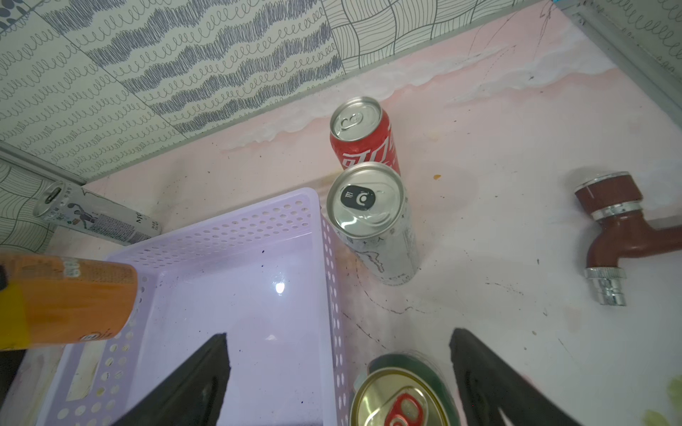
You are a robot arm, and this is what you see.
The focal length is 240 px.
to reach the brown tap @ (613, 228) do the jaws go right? Yep.
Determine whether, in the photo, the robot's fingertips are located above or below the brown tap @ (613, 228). Below.
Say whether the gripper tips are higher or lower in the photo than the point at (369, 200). Lower.
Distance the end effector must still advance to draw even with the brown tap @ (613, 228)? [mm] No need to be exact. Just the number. 118
